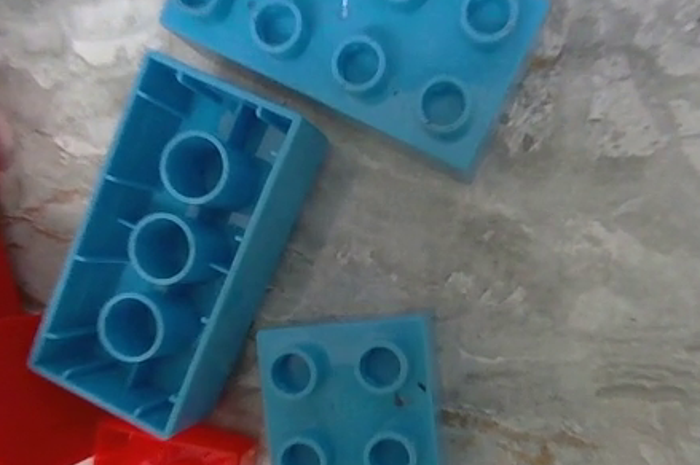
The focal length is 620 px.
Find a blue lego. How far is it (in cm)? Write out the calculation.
Pixel: (211, 169)
Endpoints: (86, 213), (265, 290)
Size in the image = sqrt((265 - 86)**2 + (290 - 213)**2) = 195 px
Real size ~ 3.6 cm
Depth = focal length * real size / size in the image = 620 * 3.6 / 195 = 11.4 cm
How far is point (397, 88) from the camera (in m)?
0.108
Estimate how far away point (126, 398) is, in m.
0.119
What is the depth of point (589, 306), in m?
0.124
